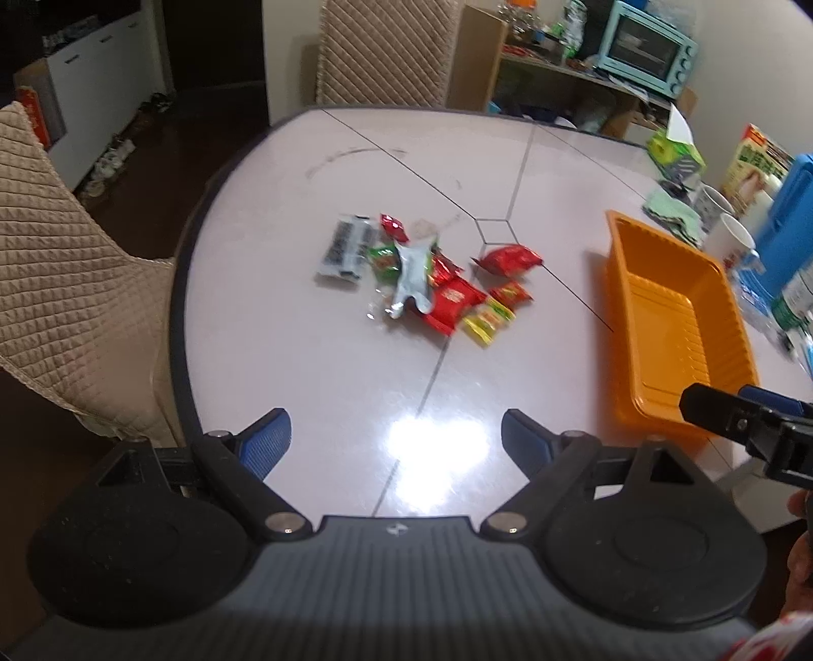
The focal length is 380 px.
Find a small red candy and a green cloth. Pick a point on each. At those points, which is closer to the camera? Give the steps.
Small red candy: at (512, 260), depth: about 38.5 cm
Green cloth: at (661, 207), depth: about 53.4 cm
Compare the depths: 38.5 < 53.4
Closer to the camera: small red candy
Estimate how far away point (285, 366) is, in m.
0.324
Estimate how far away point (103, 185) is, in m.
1.549
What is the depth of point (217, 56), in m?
2.137
